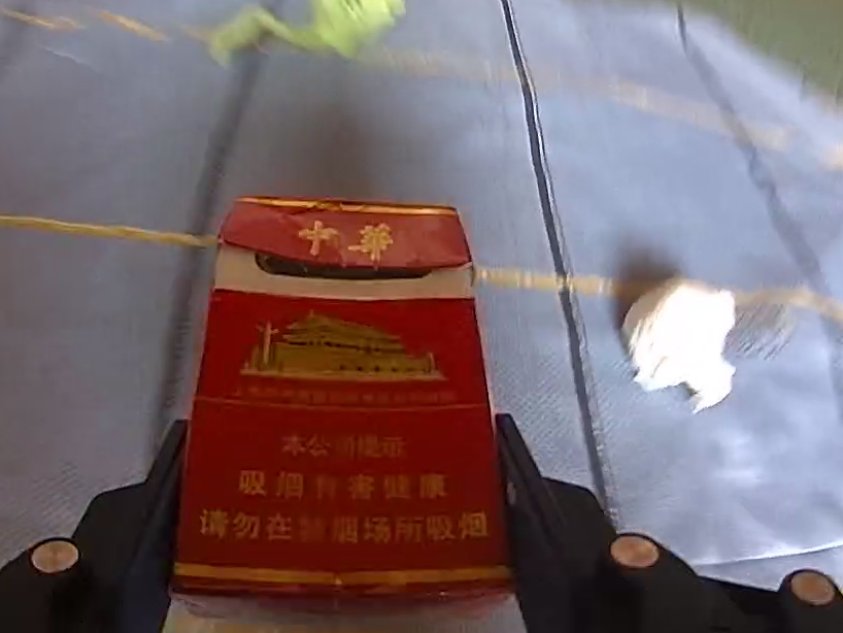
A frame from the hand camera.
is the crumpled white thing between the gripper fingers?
No, it's lying off to the right.
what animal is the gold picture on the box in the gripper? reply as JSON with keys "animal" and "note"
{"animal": null, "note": "the gold picture shows a building, not an animal"}
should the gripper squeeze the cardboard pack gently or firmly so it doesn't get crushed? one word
Gently
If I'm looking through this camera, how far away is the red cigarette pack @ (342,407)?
~0.111m
